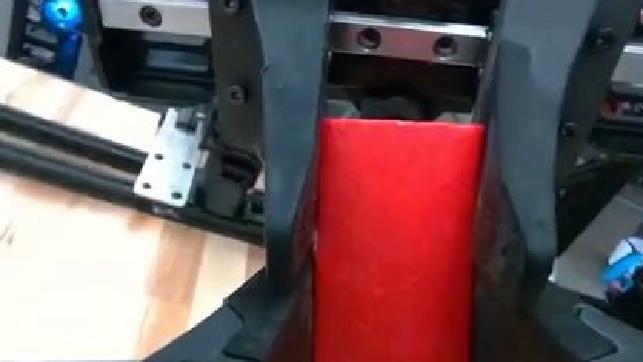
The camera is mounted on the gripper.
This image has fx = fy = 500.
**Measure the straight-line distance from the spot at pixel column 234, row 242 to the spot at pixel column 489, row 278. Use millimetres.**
They're about 460 millimetres apart.

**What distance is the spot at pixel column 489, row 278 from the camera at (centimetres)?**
The spot at pixel column 489, row 278 sits about 8.3 centimetres away.

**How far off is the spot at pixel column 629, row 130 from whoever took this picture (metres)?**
Somewhere near 0.148 metres.

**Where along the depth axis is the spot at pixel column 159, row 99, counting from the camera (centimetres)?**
15.9 centimetres from the camera.

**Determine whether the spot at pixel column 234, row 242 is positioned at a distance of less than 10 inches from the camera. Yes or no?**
No

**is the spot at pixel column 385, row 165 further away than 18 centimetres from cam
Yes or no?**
No

